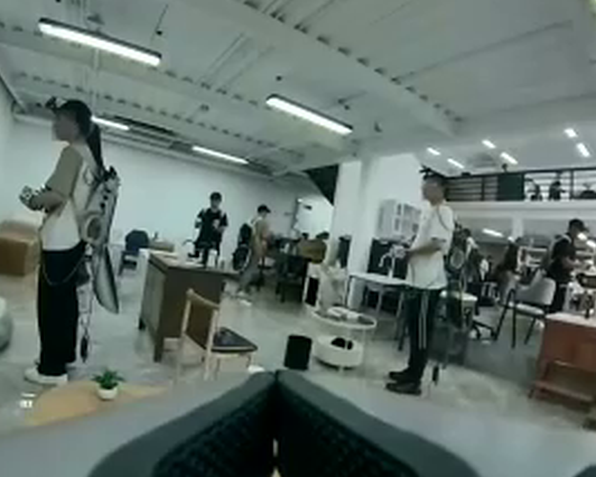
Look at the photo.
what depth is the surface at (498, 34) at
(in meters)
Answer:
2.204 m
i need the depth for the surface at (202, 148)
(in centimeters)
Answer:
524.4 cm
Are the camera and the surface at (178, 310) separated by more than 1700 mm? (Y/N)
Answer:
Y
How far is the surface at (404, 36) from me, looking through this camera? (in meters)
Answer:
2.496 m
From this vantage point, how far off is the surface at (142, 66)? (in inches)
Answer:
140.5 in
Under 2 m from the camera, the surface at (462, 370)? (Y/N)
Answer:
N
